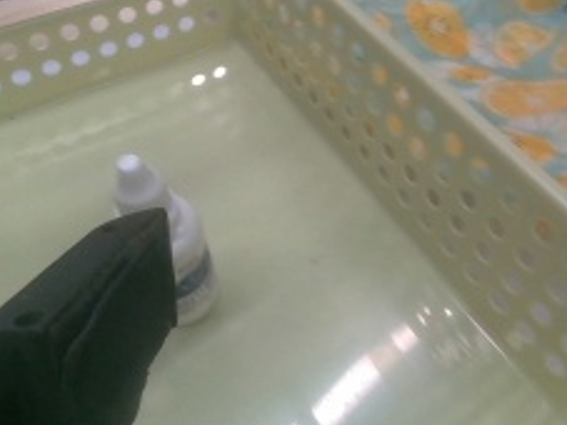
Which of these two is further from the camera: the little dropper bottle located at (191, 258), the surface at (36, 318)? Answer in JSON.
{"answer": "little dropper bottle located at (191, 258)"}
